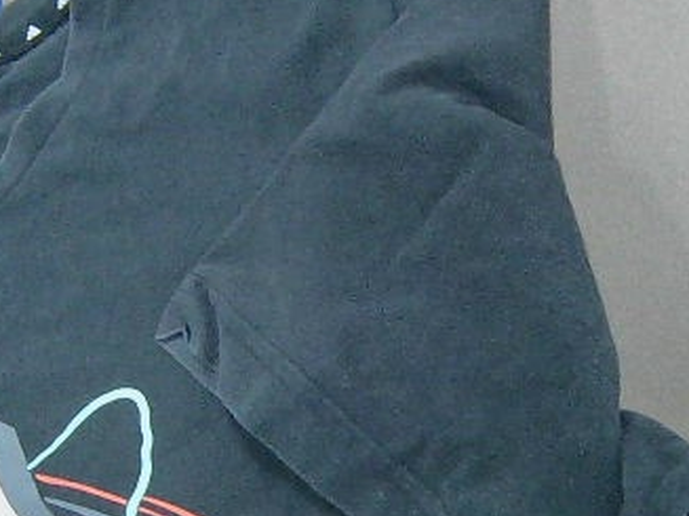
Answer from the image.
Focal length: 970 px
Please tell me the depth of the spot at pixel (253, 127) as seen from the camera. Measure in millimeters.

356 millimetres

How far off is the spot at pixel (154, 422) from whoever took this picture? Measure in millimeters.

335 millimetres

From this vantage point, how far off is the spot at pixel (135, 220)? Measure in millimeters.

366 millimetres

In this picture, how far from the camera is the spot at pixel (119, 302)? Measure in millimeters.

358 millimetres

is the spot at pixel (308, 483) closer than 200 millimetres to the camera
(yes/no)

No

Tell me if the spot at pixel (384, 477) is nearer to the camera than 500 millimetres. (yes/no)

Yes

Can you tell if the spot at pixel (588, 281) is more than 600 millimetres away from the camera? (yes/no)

No

